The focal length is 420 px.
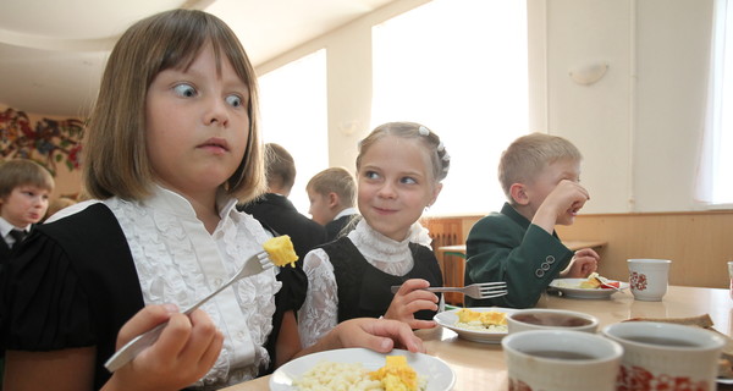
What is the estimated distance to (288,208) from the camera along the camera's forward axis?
2.81 metres

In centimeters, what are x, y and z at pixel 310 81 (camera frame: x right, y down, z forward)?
(-92, -188, 691)

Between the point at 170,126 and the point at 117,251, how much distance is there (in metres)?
0.27

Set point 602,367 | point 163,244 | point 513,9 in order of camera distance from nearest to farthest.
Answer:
1. point 602,367
2. point 163,244
3. point 513,9

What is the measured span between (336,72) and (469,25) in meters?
2.24

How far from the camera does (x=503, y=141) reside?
4.41 m

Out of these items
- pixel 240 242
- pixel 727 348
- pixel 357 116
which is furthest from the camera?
pixel 357 116

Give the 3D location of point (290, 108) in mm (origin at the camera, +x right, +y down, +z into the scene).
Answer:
(-1357, -1553, 7453)

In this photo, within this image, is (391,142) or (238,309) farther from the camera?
(391,142)

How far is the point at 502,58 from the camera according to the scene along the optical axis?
446 cm

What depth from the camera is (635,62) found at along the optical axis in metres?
3.61

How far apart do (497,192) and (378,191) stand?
3346 millimetres

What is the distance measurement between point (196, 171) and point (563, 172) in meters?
1.43

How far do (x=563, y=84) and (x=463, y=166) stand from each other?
4.28 ft

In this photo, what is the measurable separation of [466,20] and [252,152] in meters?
4.30

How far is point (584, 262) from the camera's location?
5.82 ft

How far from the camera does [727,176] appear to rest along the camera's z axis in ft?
10.6

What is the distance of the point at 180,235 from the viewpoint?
0.90 meters

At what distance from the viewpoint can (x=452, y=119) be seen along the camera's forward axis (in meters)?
4.84

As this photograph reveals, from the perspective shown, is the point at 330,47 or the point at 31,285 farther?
the point at 330,47

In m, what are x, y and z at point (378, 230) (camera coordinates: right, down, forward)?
(0.04, 0.12, 1.45)

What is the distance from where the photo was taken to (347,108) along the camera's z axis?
20.0 ft

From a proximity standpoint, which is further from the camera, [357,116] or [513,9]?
[357,116]
